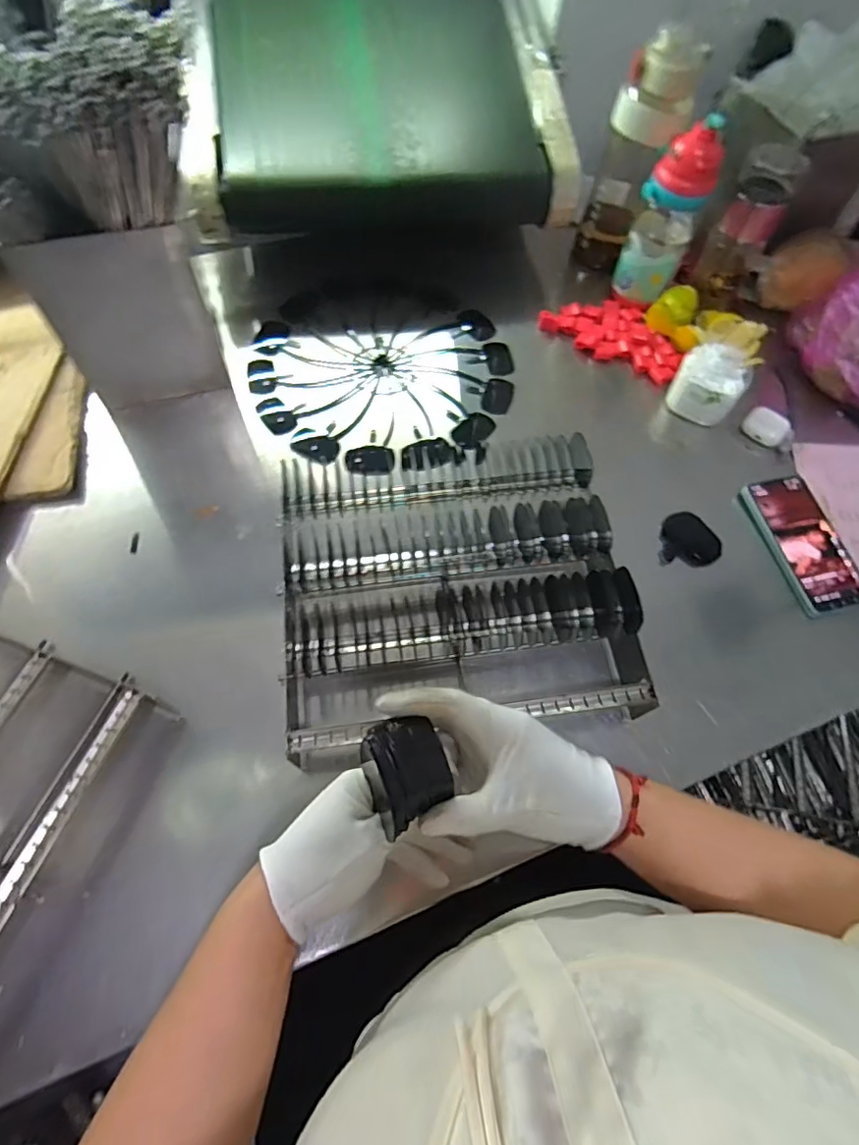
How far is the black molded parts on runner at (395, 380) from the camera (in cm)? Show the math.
Endpoints: (245, 378), (512, 378)
Real span ≈ 34.3 cm
Span in the image = 512 - 245 = 267 px
Focal length ≈ 550 px
Distance = focal length · real span / span in the image = 550 · 34.3 / 267 = 70.7 cm
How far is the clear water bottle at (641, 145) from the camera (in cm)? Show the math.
Endpoints: (692, 30), (576, 264)
Real span ≈ 33.5 cm
Span in the image = √((692 - 576)² + (264 - 30)²) = 261 px
Distance = focal length · real span / span in the image = 550 · 33.5 / 261 = 70.6 cm
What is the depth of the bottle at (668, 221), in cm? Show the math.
Endpoints: (715, 112), (629, 301)
Real span ≈ 26.3 cm
Span in the image = √((715 - 629)² + (301 - 112)²) = 208 px
Distance = focal length · real span / span in the image = 550 · 26.3 / 208 = 69.5 cm
